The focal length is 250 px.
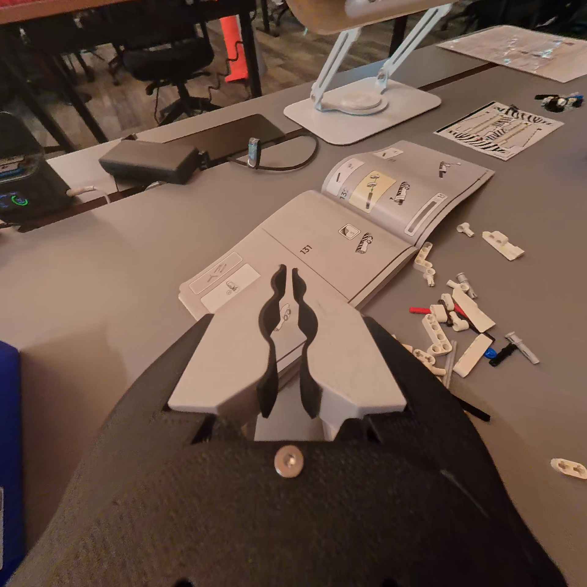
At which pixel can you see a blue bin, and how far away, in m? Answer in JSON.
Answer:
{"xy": [8, 444], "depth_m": 0.159}

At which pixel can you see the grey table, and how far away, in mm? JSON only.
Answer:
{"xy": [127, 270], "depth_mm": 251}

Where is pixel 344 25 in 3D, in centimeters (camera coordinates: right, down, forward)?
(5.1, -26.9, 24.7)

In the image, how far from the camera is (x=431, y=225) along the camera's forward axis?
8.78 inches

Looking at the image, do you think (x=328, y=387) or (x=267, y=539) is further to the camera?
(x=328, y=387)

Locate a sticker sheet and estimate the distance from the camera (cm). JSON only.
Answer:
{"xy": [498, 133], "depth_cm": 34.4}

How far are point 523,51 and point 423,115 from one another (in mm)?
353

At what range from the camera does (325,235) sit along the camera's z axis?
0.755 feet

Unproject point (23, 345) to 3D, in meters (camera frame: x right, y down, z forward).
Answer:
(-0.231, 0.045, 0.211)

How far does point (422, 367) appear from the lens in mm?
75

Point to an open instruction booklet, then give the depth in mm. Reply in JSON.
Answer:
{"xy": [333, 254], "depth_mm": 220}

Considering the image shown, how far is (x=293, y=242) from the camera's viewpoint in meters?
0.230

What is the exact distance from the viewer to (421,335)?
0.193m

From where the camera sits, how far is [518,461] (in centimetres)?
14.7

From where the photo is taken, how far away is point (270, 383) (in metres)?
0.070

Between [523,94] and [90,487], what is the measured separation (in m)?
0.656

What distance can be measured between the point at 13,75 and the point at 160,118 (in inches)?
38.27

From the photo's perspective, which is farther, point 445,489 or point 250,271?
point 250,271

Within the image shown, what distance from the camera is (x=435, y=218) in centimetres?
22.4

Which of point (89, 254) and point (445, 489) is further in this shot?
point (89, 254)

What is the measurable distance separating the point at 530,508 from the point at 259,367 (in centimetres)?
18.1
